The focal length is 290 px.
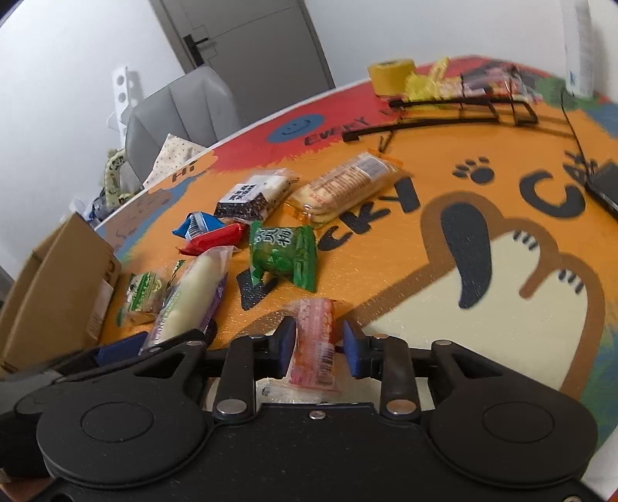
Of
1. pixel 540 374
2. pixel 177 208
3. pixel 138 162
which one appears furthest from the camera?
pixel 138 162

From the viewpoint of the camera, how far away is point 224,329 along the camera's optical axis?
0.205 meters

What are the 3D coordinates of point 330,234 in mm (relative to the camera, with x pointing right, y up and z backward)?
(11, 18, -237)

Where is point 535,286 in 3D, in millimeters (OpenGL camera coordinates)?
(140, -20, -146)

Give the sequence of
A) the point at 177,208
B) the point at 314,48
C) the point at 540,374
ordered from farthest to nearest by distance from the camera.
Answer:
1. the point at 314,48
2. the point at 177,208
3. the point at 540,374

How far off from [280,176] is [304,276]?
12.7cm

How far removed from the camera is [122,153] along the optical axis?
1.288 metres

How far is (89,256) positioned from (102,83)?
1862 millimetres

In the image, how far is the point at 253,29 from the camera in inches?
54.92

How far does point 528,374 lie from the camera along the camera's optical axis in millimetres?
116

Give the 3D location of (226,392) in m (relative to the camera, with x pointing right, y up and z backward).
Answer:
(-0.022, -0.033, -0.062)

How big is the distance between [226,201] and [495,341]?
0.833 ft

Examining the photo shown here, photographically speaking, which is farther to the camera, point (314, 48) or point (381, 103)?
point (314, 48)

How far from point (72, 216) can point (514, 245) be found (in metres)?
0.433

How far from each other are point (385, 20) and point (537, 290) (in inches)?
46.84

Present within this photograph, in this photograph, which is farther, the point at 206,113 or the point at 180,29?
the point at 180,29

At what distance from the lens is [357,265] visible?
207 millimetres

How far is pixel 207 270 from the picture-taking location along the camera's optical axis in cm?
21.2

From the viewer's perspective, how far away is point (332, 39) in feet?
4.489

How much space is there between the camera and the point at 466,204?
0.210m

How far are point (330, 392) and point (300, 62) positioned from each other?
6.710ft

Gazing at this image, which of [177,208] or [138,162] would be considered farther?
[138,162]

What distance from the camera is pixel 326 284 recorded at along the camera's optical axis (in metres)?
0.204
